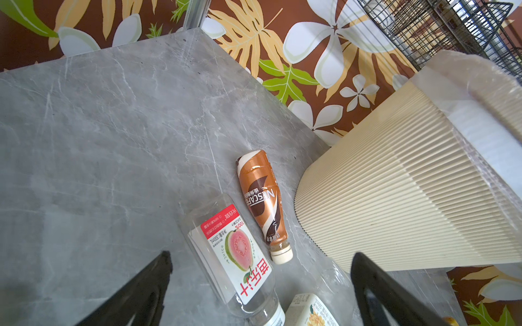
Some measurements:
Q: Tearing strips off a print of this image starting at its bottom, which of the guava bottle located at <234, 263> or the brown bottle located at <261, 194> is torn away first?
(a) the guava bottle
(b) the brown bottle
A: a
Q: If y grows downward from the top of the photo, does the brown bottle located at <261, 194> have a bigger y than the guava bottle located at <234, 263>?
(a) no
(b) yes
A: a
